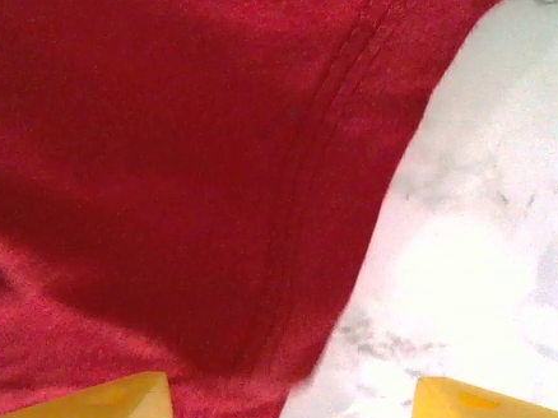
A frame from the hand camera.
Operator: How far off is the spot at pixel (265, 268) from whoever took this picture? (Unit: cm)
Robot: about 11.8 cm
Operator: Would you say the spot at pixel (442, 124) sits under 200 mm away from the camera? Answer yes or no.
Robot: yes
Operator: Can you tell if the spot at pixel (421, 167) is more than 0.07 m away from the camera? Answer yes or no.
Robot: yes
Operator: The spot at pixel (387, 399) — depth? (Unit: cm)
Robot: about 17.7 cm
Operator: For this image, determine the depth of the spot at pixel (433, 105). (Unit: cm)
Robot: about 11.1 cm
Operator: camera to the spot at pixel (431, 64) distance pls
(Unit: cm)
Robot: about 10.4 cm
